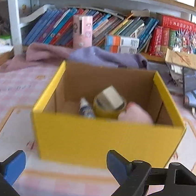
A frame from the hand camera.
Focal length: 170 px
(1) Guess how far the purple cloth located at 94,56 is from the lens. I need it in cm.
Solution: It's about 66.9cm away.
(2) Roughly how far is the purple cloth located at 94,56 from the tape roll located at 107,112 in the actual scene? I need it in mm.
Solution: 341mm or so.
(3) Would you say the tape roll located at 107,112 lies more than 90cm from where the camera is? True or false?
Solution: false
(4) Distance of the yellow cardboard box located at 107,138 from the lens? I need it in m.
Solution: 0.260m.
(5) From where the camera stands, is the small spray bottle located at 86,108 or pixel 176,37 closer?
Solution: The small spray bottle located at 86,108 is the nearer one.
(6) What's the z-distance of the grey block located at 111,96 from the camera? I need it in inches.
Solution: 16.6in.
